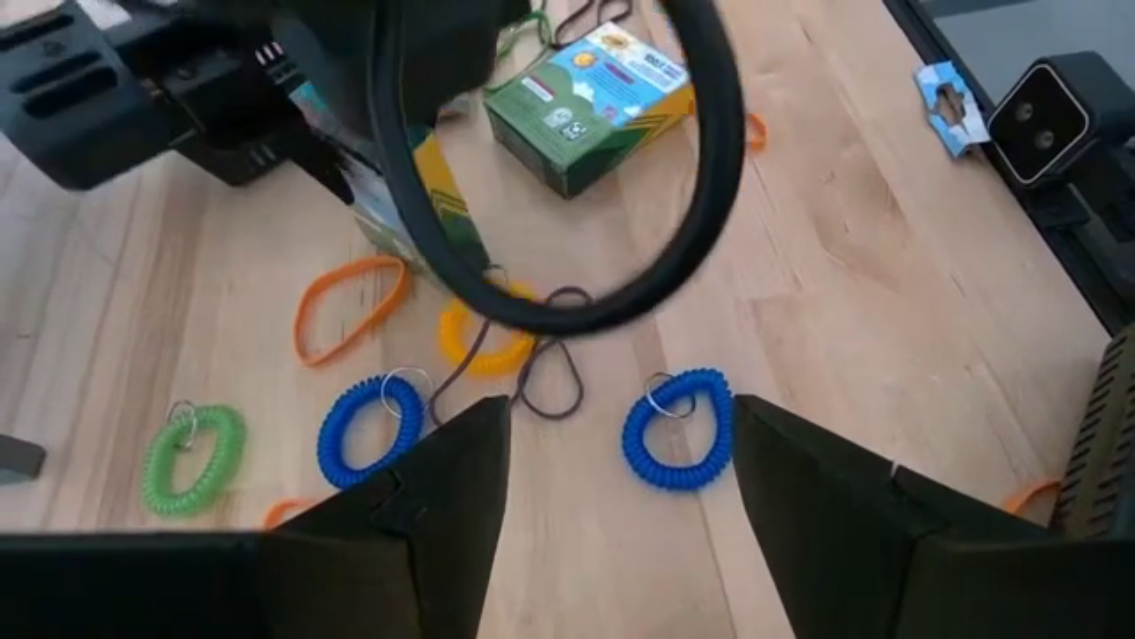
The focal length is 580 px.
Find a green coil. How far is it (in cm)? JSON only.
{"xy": [174, 504], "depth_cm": 26.3}
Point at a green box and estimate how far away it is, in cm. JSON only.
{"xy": [593, 103], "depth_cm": 31.6}
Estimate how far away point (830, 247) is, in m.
0.29
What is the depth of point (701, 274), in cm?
29.1
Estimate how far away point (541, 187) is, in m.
0.33
